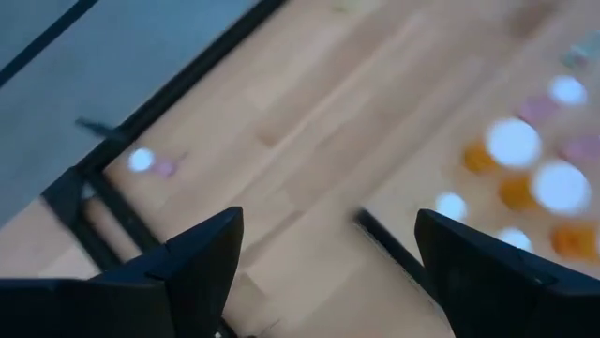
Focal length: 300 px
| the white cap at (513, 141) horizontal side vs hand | Right. |
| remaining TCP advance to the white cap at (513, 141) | 18 centimeters. |
